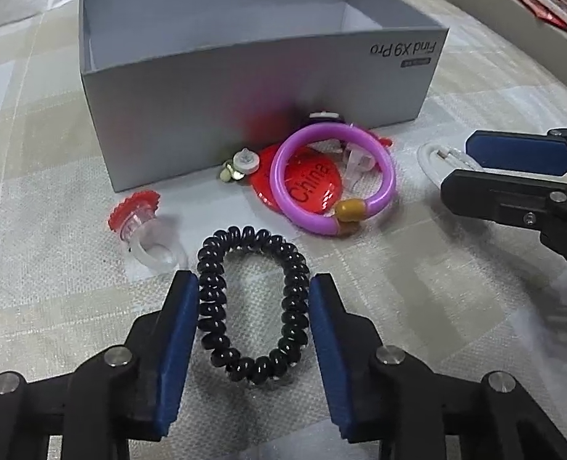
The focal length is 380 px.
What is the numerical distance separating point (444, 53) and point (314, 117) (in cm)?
21.3

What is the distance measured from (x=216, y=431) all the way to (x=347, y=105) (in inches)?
6.17

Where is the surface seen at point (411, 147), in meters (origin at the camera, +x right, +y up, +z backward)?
(0.074, 0.046, -0.205)

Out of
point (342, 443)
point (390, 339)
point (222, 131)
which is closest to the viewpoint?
point (342, 443)

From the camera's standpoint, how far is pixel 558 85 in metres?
0.306

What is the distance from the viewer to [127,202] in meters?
0.134

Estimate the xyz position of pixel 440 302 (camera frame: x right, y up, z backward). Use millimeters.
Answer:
(66, -31, -147)

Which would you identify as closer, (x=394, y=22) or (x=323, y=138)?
(x=323, y=138)

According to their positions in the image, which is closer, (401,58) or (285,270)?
(285,270)

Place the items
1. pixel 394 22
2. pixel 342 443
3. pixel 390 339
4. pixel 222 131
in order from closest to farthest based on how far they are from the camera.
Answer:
pixel 342 443, pixel 390 339, pixel 222 131, pixel 394 22

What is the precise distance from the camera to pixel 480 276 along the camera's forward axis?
157 mm

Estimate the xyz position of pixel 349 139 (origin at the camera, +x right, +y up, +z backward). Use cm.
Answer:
(3.0, 4.1, -16.8)

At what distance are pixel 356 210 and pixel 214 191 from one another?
0.064 metres

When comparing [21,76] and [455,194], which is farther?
[21,76]

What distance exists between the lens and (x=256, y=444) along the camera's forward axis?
4.26 inches

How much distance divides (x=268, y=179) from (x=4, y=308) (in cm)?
12.7

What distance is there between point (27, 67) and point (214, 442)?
0.917 ft

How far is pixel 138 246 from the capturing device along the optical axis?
14.3 cm

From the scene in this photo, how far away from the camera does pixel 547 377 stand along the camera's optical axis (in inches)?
5.02

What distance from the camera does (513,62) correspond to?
0.316 m

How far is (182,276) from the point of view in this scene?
114mm

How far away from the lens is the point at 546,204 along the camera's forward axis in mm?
110

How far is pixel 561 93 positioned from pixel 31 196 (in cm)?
45.0
